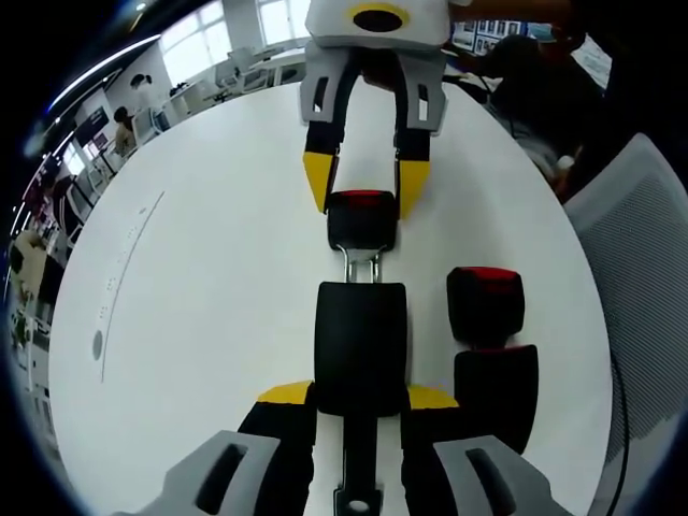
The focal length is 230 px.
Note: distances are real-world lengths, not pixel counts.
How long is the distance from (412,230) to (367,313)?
0.302 ft

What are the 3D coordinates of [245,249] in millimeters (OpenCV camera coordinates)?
(-94, -22, 179)

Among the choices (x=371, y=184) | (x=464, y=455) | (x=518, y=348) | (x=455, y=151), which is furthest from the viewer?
(x=455, y=151)

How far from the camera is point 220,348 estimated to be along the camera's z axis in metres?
0.142

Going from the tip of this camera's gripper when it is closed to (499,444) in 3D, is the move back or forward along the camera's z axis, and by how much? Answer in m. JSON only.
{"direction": "back", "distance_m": 0.070}

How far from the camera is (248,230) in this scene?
189 mm

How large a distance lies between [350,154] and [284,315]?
7.41 inches

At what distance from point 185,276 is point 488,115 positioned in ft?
1.793

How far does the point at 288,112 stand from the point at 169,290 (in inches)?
13.44

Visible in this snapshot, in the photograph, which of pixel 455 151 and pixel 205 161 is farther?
pixel 205 161

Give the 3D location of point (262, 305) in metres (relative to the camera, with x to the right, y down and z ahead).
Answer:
(-0.067, 0.022, 0.156)

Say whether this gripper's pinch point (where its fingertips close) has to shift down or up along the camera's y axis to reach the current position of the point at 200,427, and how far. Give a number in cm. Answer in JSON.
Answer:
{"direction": "down", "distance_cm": 5.6}

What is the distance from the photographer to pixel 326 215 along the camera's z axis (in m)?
0.190

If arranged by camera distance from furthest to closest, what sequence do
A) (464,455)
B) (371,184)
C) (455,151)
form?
(455,151), (371,184), (464,455)

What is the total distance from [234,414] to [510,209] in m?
0.302

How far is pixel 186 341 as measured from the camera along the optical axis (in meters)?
0.144

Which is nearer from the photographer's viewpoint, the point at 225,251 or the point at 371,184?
the point at 225,251

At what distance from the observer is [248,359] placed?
0.455ft

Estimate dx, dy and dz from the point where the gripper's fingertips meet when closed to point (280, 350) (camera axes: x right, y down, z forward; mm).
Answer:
(-54, -8, 26)

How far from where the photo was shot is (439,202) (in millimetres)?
192

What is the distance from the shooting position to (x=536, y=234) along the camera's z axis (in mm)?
174

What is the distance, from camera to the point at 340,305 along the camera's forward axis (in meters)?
0.120

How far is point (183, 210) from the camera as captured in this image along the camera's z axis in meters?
0.215

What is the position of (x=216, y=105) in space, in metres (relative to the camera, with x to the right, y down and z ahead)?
(-0.408, -0.499, 0.436)

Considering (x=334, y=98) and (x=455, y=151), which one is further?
(x=455, y=151)

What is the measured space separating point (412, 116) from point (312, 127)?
7.0cm

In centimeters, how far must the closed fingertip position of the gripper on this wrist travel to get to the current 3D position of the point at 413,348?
4.2
